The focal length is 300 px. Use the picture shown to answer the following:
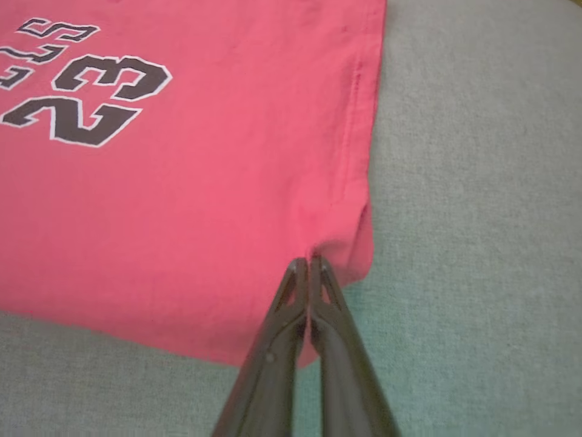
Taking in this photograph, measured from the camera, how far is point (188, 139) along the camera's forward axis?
190 mm

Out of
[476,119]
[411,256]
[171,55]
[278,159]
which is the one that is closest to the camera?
[411,256]

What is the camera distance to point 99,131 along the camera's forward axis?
0.193m

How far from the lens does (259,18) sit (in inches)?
9.82

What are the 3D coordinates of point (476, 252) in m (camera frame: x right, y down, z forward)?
(0.105, 0.019, 0.162)

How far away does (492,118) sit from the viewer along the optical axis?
0.205 metres

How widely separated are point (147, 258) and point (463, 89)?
0.238 metres

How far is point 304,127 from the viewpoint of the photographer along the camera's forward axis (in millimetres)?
194

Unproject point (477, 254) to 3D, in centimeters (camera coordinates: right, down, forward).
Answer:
(10.5, 2.0, 16.2)

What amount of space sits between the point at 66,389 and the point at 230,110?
182 millimetres

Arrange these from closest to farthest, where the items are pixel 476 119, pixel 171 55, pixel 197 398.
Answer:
pixel 197 398, pixel 476 119, pixel 171 55

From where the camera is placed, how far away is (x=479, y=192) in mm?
178

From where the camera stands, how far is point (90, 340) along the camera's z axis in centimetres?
15.3

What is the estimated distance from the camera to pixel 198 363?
147 mm

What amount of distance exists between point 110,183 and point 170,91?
76mm

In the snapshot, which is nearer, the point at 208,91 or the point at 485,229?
the point at 485,229

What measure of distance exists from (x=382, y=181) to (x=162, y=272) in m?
0.134

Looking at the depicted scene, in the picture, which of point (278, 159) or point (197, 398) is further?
point (278, 159)

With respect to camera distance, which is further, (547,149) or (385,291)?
(547,149)

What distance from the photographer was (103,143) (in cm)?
18.9

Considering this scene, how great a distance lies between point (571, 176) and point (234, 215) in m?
0.218

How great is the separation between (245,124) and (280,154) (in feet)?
0.106

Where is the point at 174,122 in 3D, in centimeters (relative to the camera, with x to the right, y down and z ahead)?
(-7.3, -6.0, 19.7)
